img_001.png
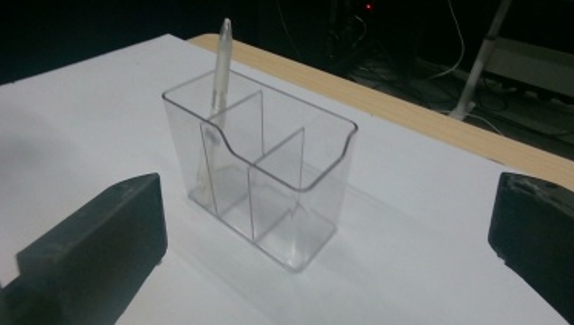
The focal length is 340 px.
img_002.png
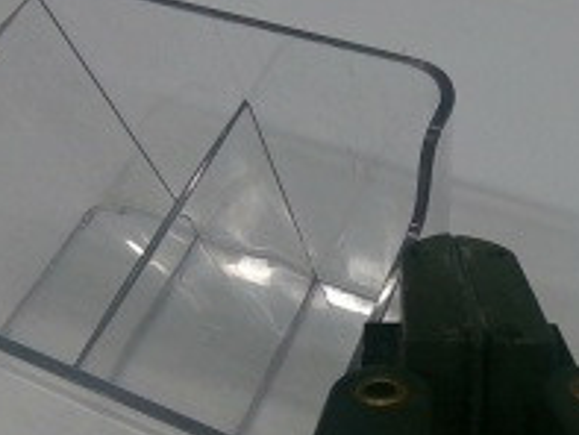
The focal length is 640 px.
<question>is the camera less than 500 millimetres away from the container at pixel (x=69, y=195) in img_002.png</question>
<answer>Yep</answer>
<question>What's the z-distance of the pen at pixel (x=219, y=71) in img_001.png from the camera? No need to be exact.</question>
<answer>257 millimetres</answer>
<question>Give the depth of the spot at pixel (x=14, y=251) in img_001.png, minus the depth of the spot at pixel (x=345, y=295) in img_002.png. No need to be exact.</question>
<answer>60 millimetres</answer>
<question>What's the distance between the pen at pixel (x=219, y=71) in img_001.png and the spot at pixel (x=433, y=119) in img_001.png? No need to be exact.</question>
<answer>298 millimetres</answer>
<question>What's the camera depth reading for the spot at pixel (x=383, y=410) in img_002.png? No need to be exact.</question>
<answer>68 millimetres</answer>
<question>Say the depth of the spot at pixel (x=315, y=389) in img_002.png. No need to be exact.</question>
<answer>180 millimetres</answer>
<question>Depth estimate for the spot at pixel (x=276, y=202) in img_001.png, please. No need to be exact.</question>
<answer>205 millimetres</answer>
